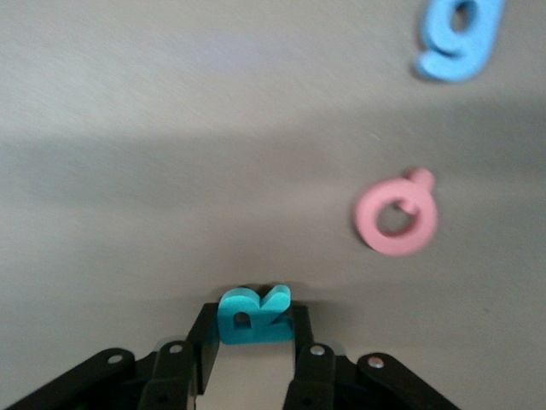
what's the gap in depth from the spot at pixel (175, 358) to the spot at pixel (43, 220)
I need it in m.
0.041 meters
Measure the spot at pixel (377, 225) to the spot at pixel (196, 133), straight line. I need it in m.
0.088 meters
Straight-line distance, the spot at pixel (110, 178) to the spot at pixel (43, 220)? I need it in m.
0.040 meters
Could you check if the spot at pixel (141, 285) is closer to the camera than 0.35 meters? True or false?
True
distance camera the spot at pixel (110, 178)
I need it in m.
0.146 meters
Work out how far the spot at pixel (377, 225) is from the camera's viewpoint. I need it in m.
0.146 meters
